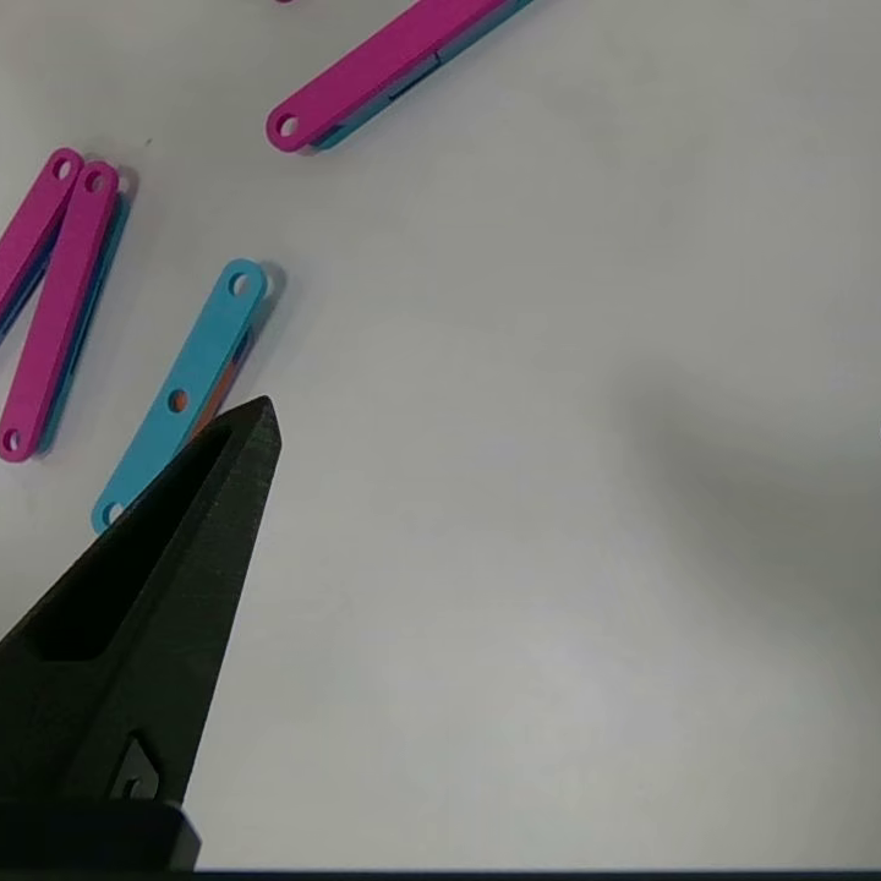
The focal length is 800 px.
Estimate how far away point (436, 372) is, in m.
0.28
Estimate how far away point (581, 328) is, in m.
0.27
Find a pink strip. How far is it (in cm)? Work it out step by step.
Position in the image: (60, 304)
Endpoints: (11, 462), (105, 163)
Size in pixels = sqrt((105 - 11)^2 + (462 - 163)^2) = 313 px
Physical size ≈ 12.9 cm
Depth = focal length * physical size / size in pixels = 800 * 12.9 / 313 = 33.0 cm
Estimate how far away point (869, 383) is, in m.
0.24
